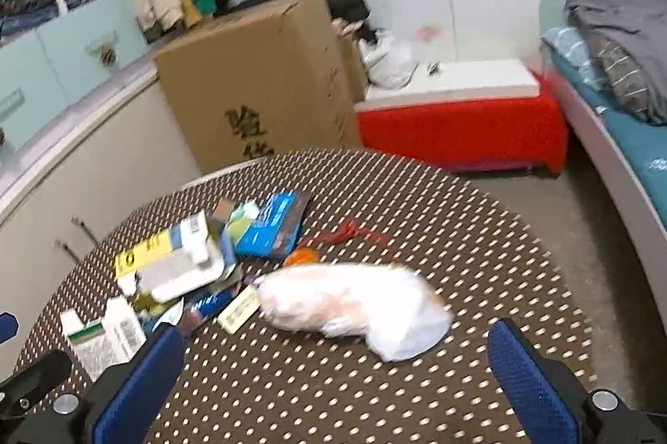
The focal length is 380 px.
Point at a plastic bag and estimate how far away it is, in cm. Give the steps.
Position in the image: (352, 302)
Edges: (265, 275), (448, 331)
Size in the image = √((448 - 265)² + (331 - 275)²) = 191 px
True size ≈ 13.0 cm
Distance = focal length × true size / size in the image = 380 × 13.0 / 191 = 25.9 cm
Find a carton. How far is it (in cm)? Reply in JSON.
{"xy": [104, 338], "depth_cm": 25.7}
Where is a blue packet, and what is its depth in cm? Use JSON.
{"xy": [272, 222], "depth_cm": 35.0}
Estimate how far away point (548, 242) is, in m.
1.12
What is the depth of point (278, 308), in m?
0.24
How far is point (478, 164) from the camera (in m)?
1.36
